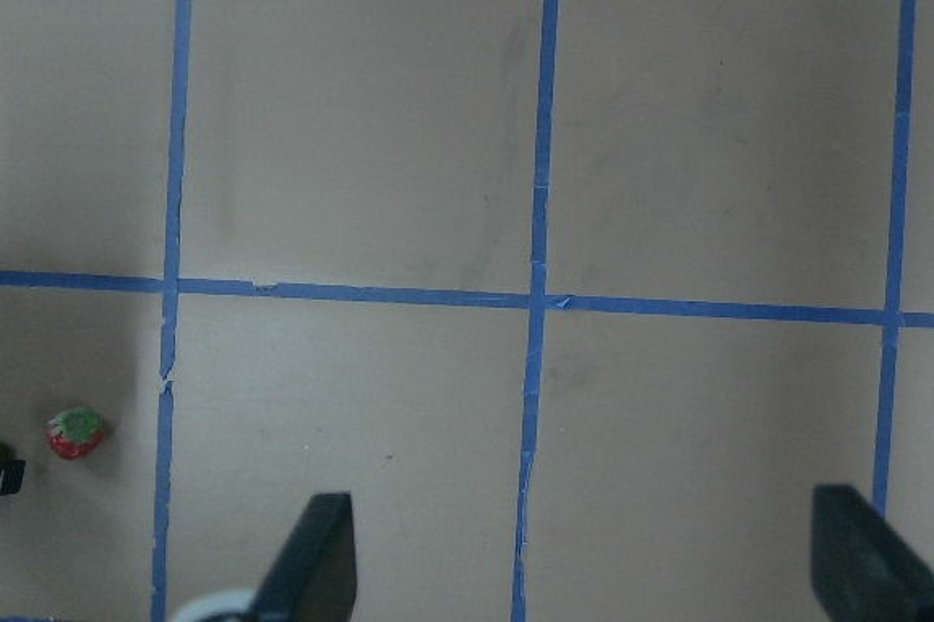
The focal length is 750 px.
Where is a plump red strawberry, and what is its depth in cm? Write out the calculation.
Location: (77, 428)
Opposite edges: (69, 410), (84, 456)
Size in the image = sqrt((84 - 69)^2 + (456 - 410)^2) = 48 px
Physical size ≈ 3.1 cm
Depth = focal length * physical size / size in the image = 750 * 3.1 / 48 = 48.4 cm
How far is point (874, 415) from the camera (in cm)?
50.5
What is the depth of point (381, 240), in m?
0.501
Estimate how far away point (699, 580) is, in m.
0.507
